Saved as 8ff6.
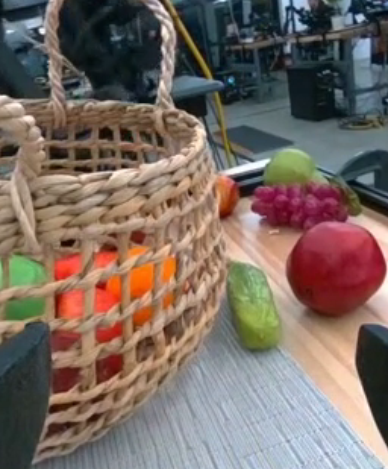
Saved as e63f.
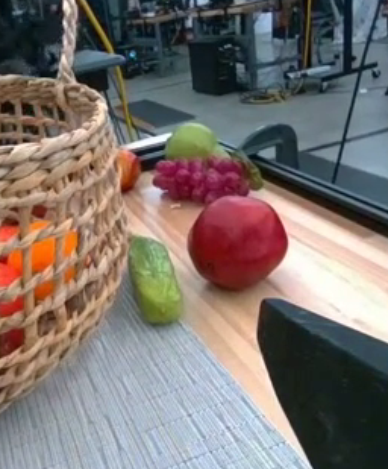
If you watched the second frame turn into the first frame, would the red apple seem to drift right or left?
right
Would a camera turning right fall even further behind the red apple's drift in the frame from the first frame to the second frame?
yes
